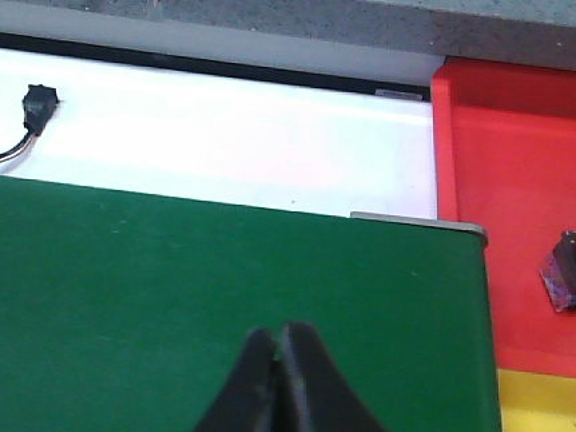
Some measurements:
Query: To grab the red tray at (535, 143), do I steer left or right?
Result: right
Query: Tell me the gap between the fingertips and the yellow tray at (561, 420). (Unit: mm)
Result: 325 millimeters
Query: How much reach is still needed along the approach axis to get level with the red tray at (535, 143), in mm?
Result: 398 millimeters
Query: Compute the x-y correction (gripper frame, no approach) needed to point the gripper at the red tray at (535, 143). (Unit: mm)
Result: right: 196 millimeters; down: 69 millimeters
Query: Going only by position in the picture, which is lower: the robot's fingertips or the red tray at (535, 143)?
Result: the robot's fingertips
